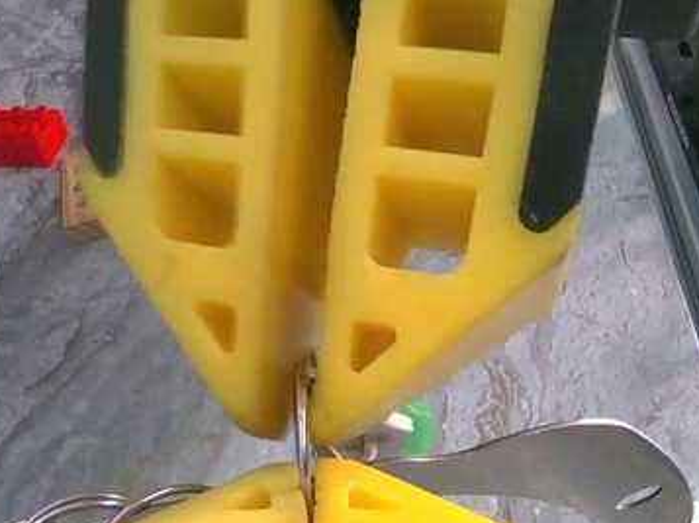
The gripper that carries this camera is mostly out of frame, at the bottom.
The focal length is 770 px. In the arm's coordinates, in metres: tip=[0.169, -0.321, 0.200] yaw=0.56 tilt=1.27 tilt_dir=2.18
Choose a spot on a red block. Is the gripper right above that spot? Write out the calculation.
Red block: at (10, 136)
Spot straight below the gripper: (306, 507)
Offset right in the picture ≈ -0.194 m
Offset up in the picture ≈ 0.313 m
Picture right, in the arm's axes = (cos(yaw), sin(yaw)) = (cos(0.56), sin(0.56)) = (0.847, 0.531)
Picture up, in the arm's axes = (-sin(yaw), cos(yaw)) = (-0.531, 0.847)
Move = offset right × picture right + offset up × picture up = -0.194 × (0.847, 0.531) + 0.313 × (-0.531, 0.847) = (-0.331, 0.162) m
Target = tip + move = (0.169, -0.321) + (-0.331, 0.162) = (-0.162, -0.159) m
Length of the move = √((-0.331)² + 0.162²) = 0.369 m
Lined up (within 0.02 m)? 0.369 ≥ 0.02, so no
